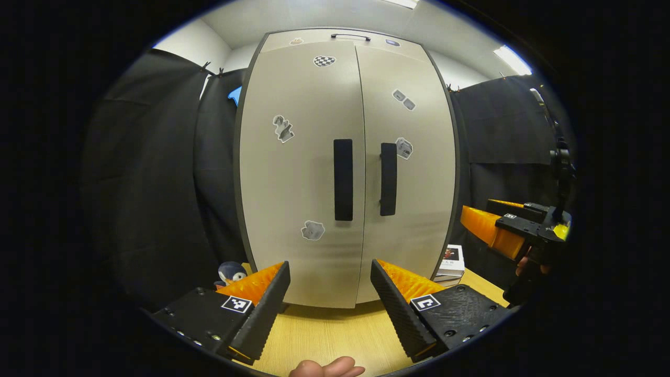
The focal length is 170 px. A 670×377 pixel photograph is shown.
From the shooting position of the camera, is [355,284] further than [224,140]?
No

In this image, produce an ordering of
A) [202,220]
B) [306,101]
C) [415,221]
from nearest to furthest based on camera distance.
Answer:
[306,101] < [415,221] < [202,220]

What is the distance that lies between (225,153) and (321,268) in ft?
2.195

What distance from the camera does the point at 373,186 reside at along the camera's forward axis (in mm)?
248

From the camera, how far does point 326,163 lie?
0.763ft

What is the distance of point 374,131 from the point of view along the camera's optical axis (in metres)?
0.238

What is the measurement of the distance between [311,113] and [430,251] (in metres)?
0.377

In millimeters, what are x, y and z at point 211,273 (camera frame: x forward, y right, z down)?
(549, -592, 452)

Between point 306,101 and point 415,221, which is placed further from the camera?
point 415,221

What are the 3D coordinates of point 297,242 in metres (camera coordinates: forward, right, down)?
(0.250, -0.058, 0.093)

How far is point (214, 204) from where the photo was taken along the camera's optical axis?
61.3cm

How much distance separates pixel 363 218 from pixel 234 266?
35.1 centimetres

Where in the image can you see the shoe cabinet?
[348,173]

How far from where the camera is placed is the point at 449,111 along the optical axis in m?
0.267

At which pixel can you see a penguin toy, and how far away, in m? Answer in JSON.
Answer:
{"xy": [231, 272], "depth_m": 0.310}

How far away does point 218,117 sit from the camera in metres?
0.573

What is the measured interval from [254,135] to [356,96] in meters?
0.175

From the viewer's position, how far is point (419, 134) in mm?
256

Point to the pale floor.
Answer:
[335,335]

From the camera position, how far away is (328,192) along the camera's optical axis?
23.8 cm
